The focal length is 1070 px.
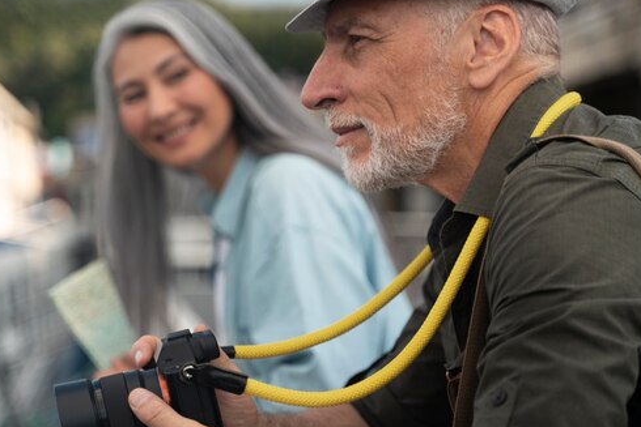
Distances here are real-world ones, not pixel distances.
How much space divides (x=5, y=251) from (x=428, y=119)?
63.2 inches

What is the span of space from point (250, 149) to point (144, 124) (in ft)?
1.06

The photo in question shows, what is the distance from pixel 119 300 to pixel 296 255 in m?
0.68

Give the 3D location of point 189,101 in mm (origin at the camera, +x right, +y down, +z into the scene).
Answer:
(-349, -298, 2841)

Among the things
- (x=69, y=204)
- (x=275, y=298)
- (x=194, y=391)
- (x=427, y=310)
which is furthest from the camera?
(x=69, y=204)

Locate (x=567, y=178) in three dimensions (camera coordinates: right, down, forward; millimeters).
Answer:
(309, -44, 1345)

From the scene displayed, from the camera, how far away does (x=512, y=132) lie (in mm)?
1602

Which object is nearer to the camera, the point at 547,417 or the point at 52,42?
the point at 547,417

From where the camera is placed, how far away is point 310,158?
2681mm

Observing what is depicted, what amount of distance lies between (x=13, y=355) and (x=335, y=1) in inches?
62.9

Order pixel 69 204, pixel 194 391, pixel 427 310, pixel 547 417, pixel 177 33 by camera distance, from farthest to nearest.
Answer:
pixel 69 204 > pixel 177 33 > pixel 427 310 > pixel 194 391 > pixel 547 417

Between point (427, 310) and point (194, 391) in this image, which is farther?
point (427, 310)

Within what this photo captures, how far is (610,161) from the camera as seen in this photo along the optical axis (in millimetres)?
1363

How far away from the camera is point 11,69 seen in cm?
300

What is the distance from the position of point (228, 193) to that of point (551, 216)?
1495mm

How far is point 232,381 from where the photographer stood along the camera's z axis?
1534mm

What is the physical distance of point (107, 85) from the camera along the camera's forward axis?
3.00m

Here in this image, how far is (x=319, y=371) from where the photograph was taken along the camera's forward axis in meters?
2.28

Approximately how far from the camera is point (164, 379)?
4.97 feet

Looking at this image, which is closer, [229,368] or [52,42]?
[229,368]

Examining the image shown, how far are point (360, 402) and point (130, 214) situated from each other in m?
1.43

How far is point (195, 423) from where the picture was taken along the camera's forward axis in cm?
145

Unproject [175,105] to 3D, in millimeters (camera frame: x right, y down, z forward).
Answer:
(-384, -288, 2844)
